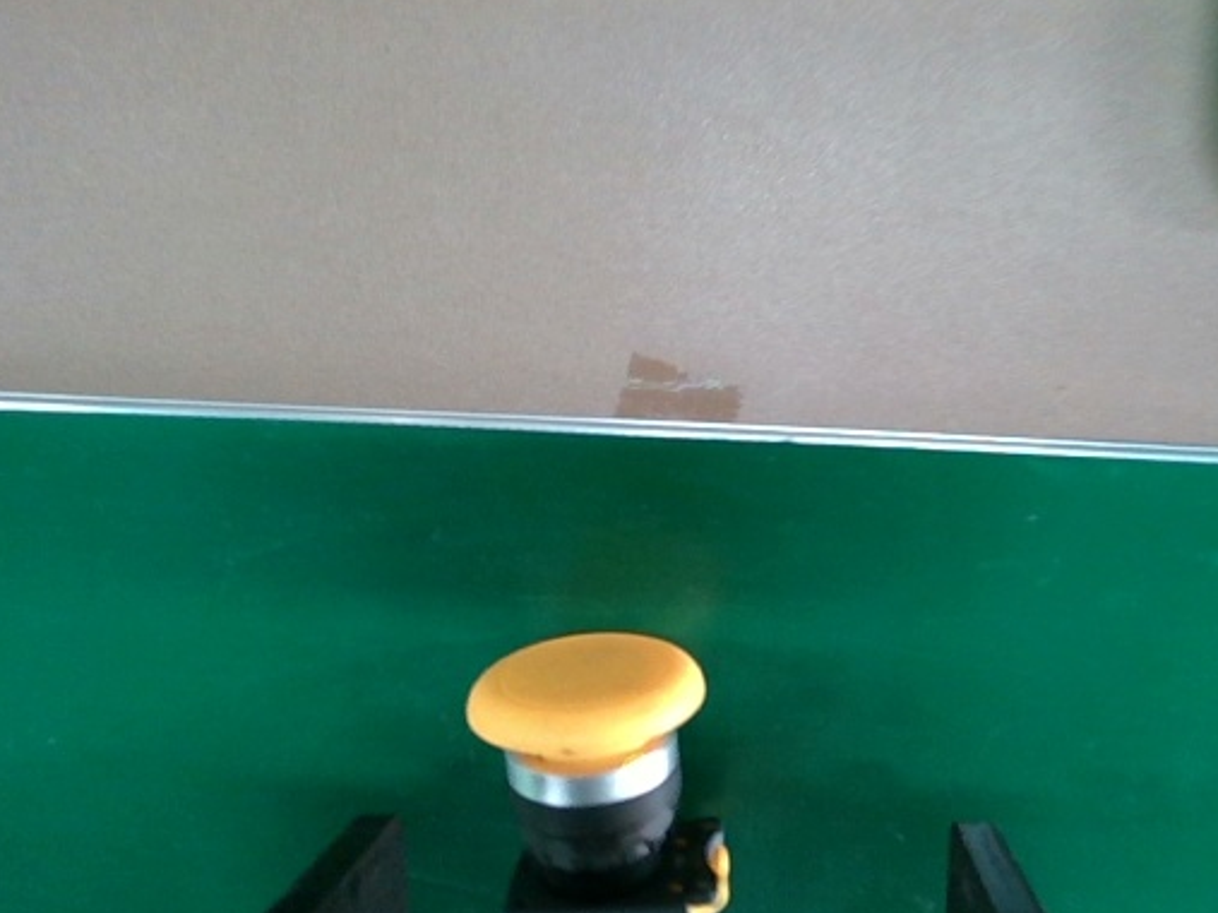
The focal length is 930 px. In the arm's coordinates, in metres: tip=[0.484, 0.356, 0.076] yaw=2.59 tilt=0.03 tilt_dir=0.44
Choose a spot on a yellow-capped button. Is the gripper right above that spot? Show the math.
Yellow-capped button: pixel (592, 851)
Where the gripper would land: (684, 846)
Error right in the picture ≈ -0.012 m
Error up in the picture ≈ 0.009 m
Picture right, in the arm's axes = (cos(yaw), sin(yaw)) = (cos(2.59), sin(2.59)) = (-0.852, 0.524)
Picture up, in the arm's axes = (-sin(yaw), cos(yaw)) = (-0.524, -0.852)
Move = error right × picture right + error up × picture up = -0.012 × (-0.852, 0.524) + 0.009 × (-0.524, -0.852) = (0.006, -0.014) m
Target = tip + move = (0.484, 0.356) + (0.006, -0.014) = (0.490, 0.342) m
Distance to move = √(0.006² + (-0.014)²) = 0.015 m
Lined up (within 0.02 m)? 0.015 < 0.02, so yes
